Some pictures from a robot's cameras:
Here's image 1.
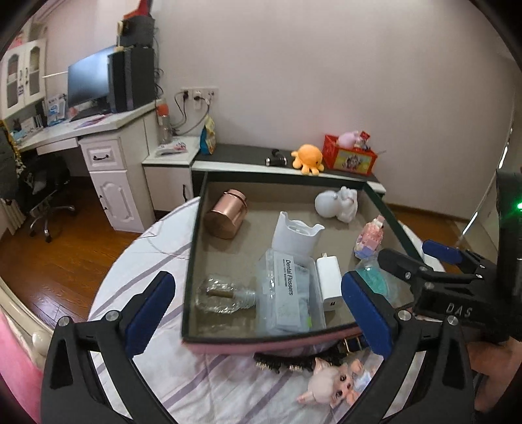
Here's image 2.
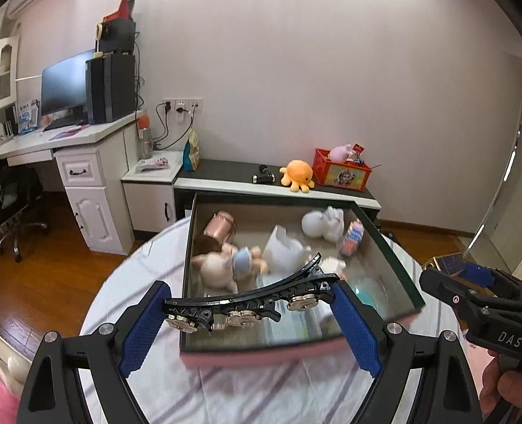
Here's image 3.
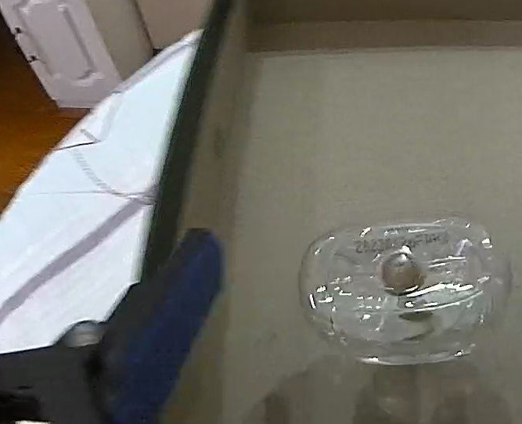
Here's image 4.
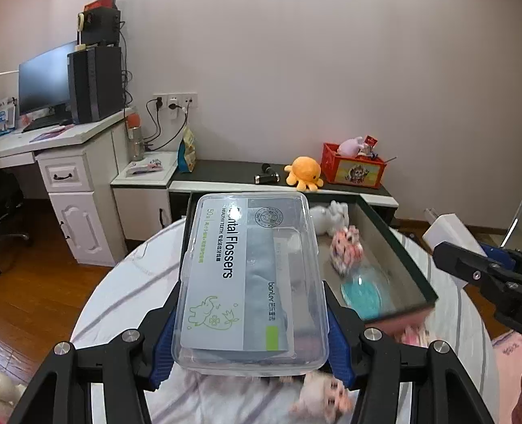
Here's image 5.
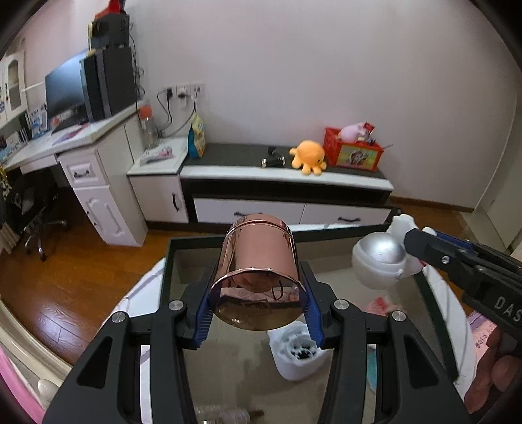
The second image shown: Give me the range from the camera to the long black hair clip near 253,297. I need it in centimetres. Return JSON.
{"estimate_cm": 10.2}

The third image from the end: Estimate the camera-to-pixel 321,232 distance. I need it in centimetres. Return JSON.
{"estimate_cm": 18.4}

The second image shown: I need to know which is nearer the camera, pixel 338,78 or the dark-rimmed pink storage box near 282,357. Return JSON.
{"estimate": "dark-rimmed pink storage box near 282,357"}

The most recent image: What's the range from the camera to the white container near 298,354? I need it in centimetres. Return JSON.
{"estimate_cm": 12.4}

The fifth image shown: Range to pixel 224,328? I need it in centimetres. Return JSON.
{"estimate_cm": 17.8}

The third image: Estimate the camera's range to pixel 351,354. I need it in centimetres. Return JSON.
{"estimate_cm": 15.9}

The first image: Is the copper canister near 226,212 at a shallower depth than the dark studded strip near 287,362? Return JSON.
{"estimate": false}

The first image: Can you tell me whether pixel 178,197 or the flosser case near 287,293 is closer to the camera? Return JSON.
{"estimate": "flosser case near 287,293"}

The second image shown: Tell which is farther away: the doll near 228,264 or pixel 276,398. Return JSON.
{"estimate": "doll near 228,264"}

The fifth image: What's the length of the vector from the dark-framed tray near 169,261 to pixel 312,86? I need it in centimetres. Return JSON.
{"estimate_cm": 115.8}

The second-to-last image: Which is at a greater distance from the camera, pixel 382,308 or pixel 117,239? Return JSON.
{"estimate": "pixel 117,239"}

